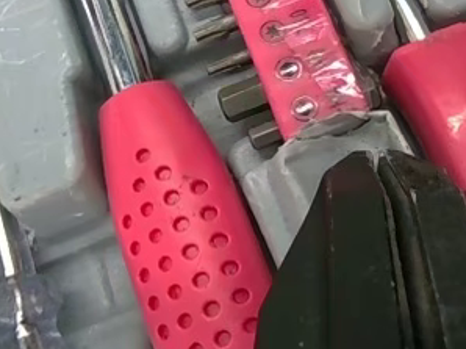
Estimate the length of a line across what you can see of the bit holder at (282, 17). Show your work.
Real size ~ 1.5 cm
Edge pixels: (242, 34), (323, 0)
Apparent size = sqrt((323 - 242)**2 + (34 - 0)**2) = 88 px
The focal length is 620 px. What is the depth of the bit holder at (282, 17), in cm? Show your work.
Depth = focal length * real size / apparent size = 620 * 1.5 / 88 = 10.6 cm
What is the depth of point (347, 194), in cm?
7.8
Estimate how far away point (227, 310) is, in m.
0.096
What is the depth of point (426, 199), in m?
0.075
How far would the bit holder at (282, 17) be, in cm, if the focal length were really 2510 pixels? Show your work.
Depth = focal length * real size / apparent size = 2510 * 1.5 / 88 = 42.8 cm
